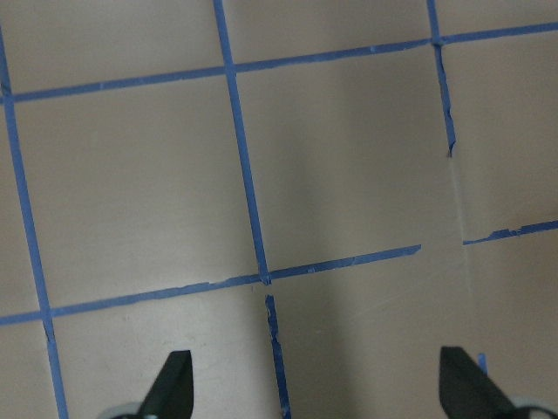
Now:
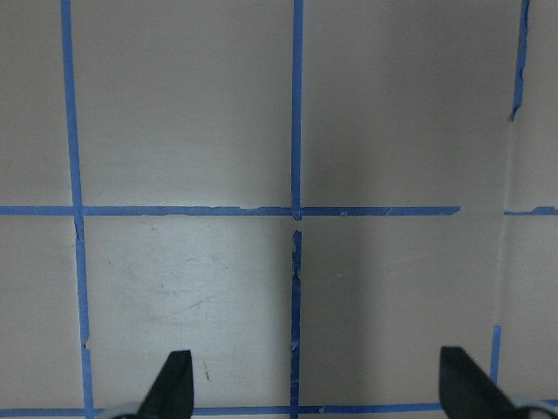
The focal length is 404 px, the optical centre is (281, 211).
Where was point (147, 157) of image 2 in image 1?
[109, 249]
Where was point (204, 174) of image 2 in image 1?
[168, 255]
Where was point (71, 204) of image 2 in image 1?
[38, 309]
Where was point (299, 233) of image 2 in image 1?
[271, 297]
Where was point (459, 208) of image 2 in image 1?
[420, 246]
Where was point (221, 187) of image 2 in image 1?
[187, 265]
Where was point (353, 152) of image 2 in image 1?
[309, 210]
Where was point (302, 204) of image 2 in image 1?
[269, 269]
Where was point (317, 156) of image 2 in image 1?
[276, 220]
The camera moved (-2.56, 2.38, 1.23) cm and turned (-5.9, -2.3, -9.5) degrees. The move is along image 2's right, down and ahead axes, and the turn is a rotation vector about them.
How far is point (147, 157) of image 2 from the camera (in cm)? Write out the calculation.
In image 1: (109, 249)
Lens distortion: small
Corrected for the turn = (109, 249) rotated by (5.9, 2.3, 9.5) degrees = (128, 180)
Parallax in y = 180 - 157 = 23 px
Pixels from centre = 180 - 211 = -31 px
Depth = (focal length · move down - pixels from centre · move ahead) / parallax = (404 · 2.38 - (-31) · 1.23) / 23 = (961.52 - (-38.13)) / 23 = 999.65 / 23 = 43.5 cm
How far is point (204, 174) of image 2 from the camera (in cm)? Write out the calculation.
In image 1: (168, 255)
Lens distortion: small
Corrected for the turn = (168, 255) rotated by (5.9, 2.3, 9.5) degrees = (183, 196)
Parallax in y = 196 - 174 = 22 px
Pixels from centre = 196 - 211 = -15 px
Depth = (focal length · move down - pixels from centre · move ahead) / parallax = (404 · 2.38 - (-15) · 1.23) / 22 = (961.52 - (-18.45)) / 22 = 979.97 / 22 = 44.5 cm
